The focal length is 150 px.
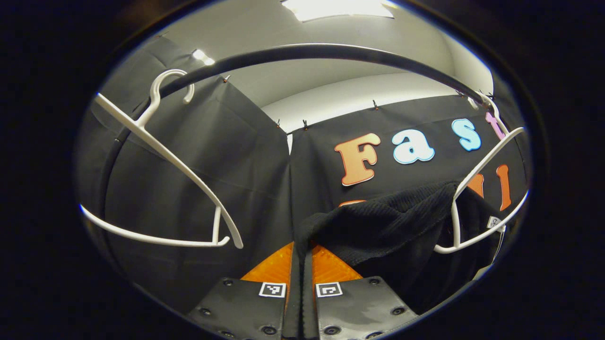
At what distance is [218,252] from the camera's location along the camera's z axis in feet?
1.34

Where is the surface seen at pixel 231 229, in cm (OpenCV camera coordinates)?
(-10.1, 9.5, 18.9)

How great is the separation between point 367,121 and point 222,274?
1.22m

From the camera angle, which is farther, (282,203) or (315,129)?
(315,129)

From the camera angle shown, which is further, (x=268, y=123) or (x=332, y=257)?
(x=268, y=123)

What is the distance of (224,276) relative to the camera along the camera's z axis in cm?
37.2

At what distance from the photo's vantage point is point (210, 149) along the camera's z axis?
534 mm

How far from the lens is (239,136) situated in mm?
711

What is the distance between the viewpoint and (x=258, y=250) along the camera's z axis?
57.3cm

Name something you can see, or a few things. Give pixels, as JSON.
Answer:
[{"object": "black garment", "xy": [387, 226]}, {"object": "rail", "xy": [331, 52]}]

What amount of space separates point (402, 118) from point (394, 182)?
49.6 cm

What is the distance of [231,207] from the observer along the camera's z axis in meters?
0.55

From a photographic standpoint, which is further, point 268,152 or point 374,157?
point 268,152

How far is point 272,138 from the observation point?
995 mm

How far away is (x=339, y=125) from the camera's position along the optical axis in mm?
1021

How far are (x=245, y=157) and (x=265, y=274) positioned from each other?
70.5cm

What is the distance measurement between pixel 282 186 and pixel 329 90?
1.50 m

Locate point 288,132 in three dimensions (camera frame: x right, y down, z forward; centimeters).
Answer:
(-11.5, -39.8, 130.2)
